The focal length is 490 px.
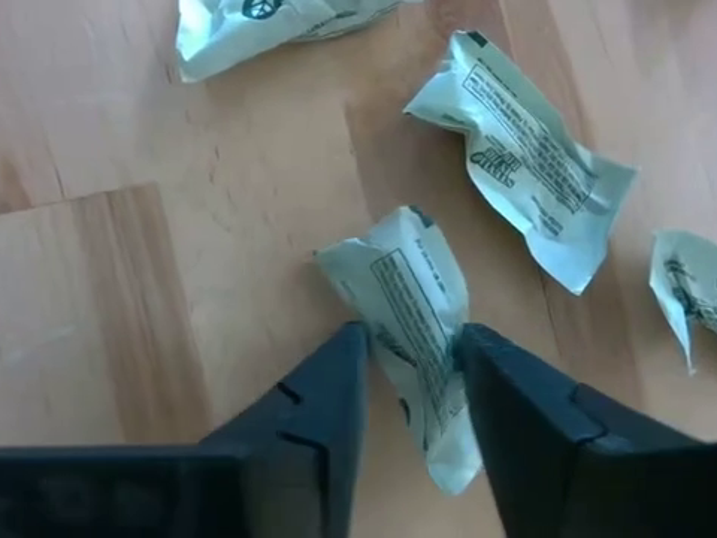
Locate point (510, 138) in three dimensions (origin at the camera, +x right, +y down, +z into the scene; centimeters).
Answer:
(3.4, -2.9, 10.8)

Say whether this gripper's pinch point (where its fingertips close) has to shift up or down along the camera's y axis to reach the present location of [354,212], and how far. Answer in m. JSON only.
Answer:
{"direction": "up", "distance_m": 0.031}

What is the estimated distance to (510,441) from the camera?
79 mm

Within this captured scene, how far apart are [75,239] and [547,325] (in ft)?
0.352

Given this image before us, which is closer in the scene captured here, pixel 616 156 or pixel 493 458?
pixel 493 458

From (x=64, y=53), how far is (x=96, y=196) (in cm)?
3.2

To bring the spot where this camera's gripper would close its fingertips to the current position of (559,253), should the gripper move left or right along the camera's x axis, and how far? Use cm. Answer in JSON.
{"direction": "right", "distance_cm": 3.1}

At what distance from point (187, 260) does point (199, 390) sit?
0.093 feet

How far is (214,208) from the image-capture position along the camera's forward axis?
10.8 cm

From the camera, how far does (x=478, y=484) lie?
0.111m

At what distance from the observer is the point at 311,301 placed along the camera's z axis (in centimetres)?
10.9

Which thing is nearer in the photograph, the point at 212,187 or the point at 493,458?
the point at 493,458

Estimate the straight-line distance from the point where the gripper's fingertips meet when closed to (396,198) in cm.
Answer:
3.5

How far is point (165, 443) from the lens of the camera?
0.346ft

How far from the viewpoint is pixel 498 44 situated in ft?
0.382

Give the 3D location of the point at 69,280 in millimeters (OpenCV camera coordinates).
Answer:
(-61, 2, 105)

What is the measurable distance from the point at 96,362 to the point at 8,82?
62mm

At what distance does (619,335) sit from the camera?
11.6 centimetres

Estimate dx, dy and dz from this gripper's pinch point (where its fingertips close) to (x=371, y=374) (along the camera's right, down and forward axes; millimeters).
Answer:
(-12, 5, 1)

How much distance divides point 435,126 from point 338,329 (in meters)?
0.052

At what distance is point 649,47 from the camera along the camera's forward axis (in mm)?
120

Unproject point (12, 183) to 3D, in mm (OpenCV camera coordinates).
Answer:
(-73, -18, 105)

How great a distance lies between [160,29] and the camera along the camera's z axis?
109mm

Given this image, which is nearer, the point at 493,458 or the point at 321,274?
the point at 493,458
